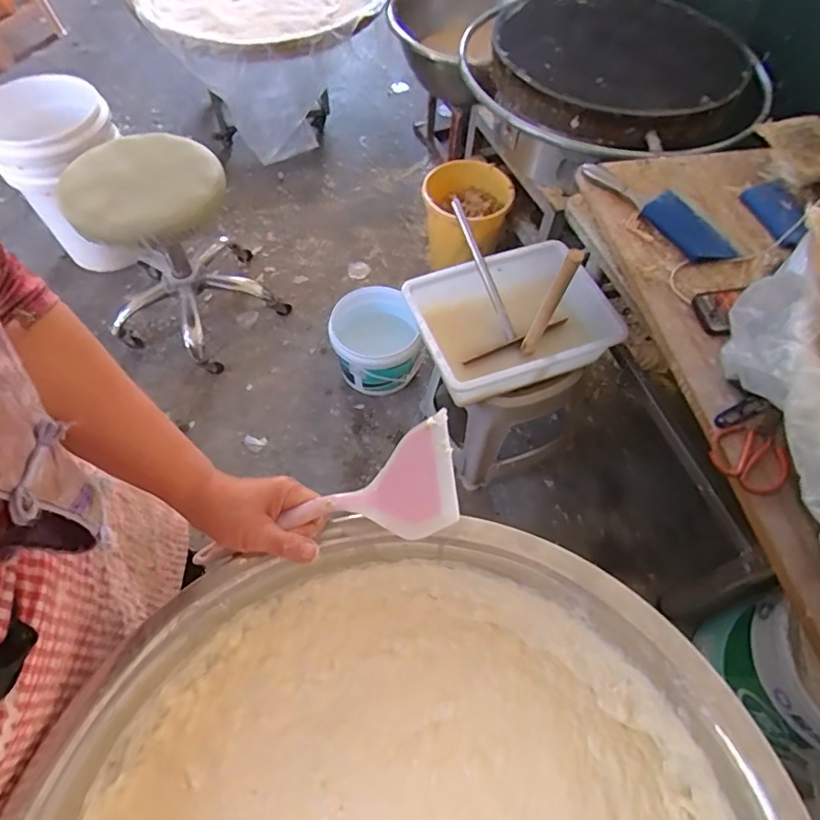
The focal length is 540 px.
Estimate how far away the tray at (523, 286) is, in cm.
101.8
